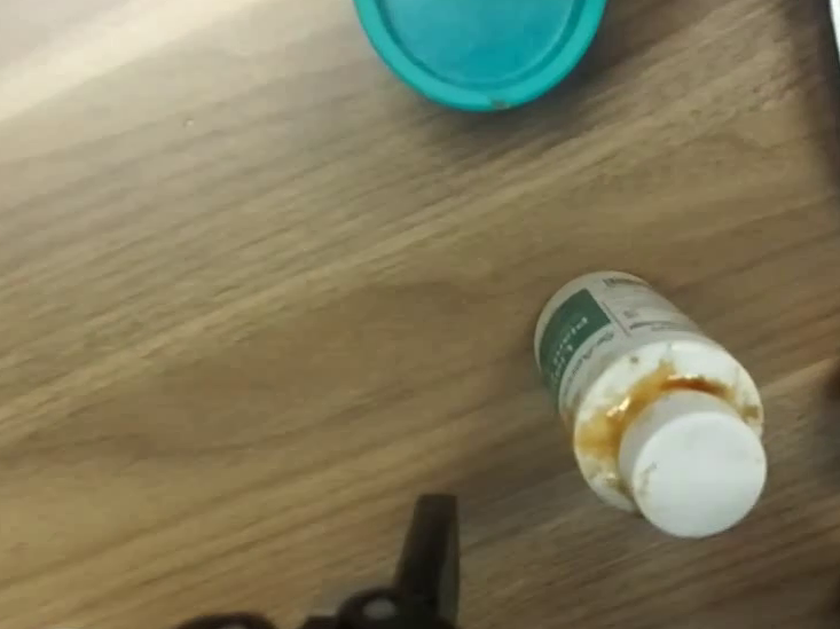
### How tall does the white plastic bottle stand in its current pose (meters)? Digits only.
0.095

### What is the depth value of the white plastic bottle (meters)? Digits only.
0.159

